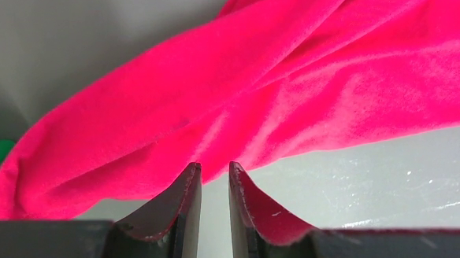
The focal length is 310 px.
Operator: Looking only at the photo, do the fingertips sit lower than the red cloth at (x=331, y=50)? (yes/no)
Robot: yes
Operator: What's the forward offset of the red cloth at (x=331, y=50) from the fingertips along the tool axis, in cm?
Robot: around 5.6 centimeters
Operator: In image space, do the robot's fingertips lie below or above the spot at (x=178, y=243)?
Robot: above
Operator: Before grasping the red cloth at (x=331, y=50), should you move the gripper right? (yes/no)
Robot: yes
